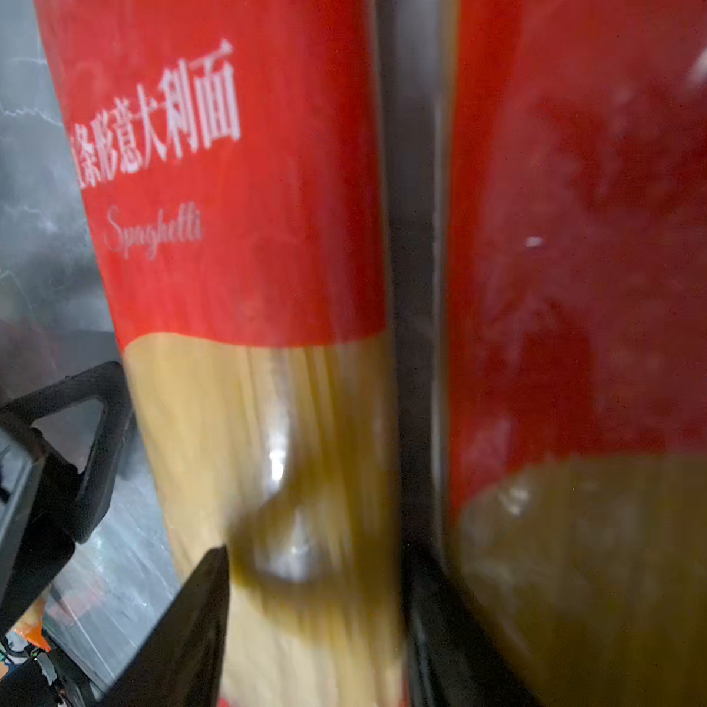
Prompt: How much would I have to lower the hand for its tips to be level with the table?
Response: approx. 1.8 cm

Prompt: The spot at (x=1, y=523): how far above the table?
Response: approx. 5.7 cm

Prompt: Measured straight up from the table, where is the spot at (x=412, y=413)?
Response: approx. 0.0 cm

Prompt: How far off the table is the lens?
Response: approx. 7.4 cm

